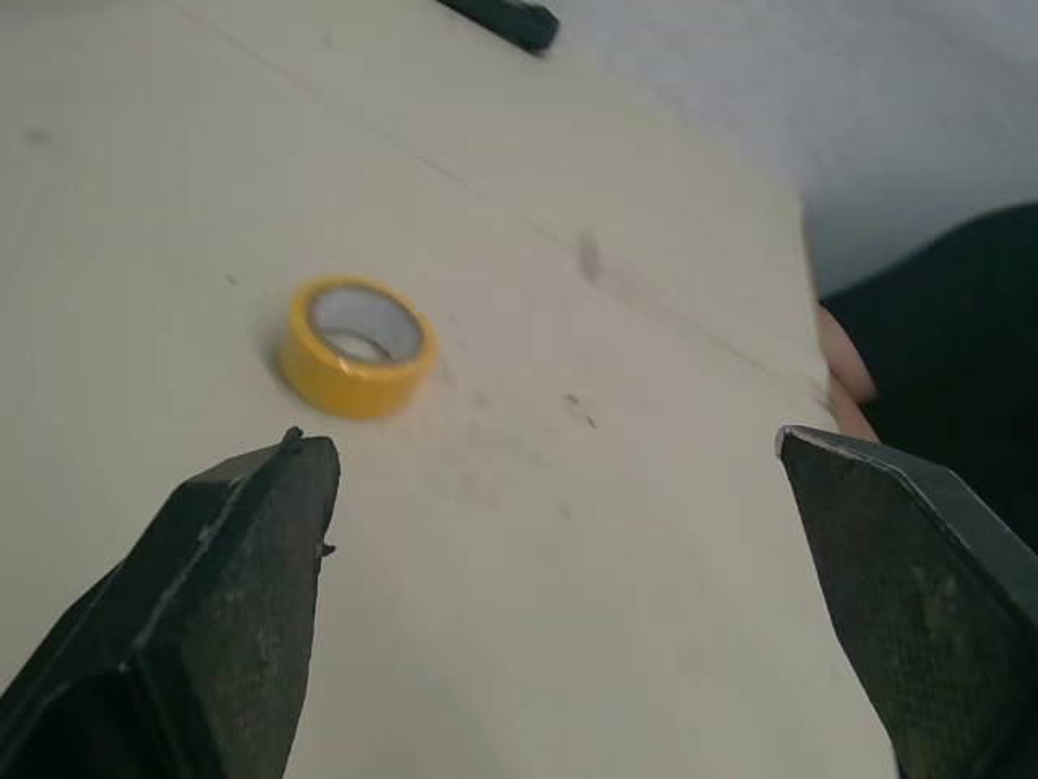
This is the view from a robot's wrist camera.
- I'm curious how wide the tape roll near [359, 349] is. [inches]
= 1.7
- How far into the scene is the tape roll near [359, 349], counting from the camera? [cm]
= 20.2
